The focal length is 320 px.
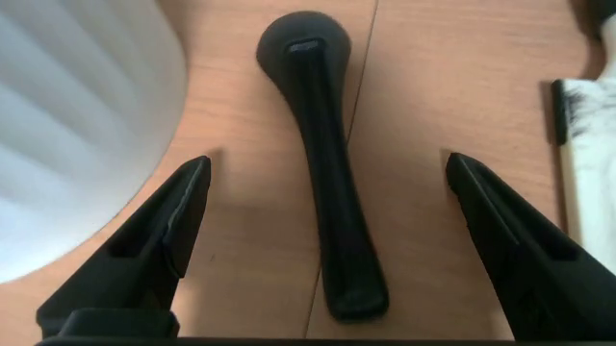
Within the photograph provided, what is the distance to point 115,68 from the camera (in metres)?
0.116

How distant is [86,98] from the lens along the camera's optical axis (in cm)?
10.7

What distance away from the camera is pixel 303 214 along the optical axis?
0.151 m

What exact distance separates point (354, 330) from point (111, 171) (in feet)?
0.392

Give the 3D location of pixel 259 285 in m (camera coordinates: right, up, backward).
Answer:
(-0.021, -0.049, -0.138)

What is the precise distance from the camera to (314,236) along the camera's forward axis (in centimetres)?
14.7

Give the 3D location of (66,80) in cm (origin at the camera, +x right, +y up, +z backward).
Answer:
(-7.6, 3.0, -9.9)

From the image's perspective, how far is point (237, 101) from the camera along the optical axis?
0.170 metres

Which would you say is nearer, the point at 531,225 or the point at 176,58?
the point at 531,225

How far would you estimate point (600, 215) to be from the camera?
0.414 ft

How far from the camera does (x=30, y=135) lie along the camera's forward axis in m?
0.093

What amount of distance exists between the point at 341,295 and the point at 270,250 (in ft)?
0.125

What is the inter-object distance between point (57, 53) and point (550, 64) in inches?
7.91

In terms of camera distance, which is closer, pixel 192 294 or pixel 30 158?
pixel 30 158

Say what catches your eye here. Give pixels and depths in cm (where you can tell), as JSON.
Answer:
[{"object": "white marbled handle", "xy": [582, 164]}, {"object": "black utensil", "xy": [327, 164], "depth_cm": 14.2}]

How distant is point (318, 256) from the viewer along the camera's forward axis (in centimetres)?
14.3

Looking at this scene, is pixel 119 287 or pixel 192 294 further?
pixel 192 294

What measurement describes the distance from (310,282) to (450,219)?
6.9cm
